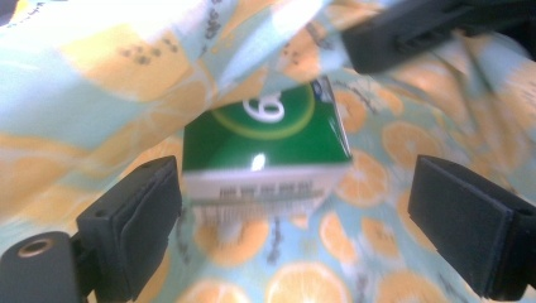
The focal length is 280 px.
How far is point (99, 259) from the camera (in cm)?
6.1
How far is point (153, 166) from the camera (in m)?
0.083
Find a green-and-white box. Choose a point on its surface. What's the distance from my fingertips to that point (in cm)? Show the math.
Where the fingertips would meet: pixel (291, 169), depth ≈ 11.4 cm
Green-and-white box: pixel (267, 157), depth ≈ 12.1 cm
Forward = object depth - fingertip depth = 12.1 - 11.4 = 0.7 cm
Right of the fingertips ≈ -1.0 cm
Down from the fingertips ≈ -0.5 cm
Distance = √(forward² + right² + down²) = √(0.7² + (-1.0)² + (-0.5)²) = 1.3 cm
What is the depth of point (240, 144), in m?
0.122
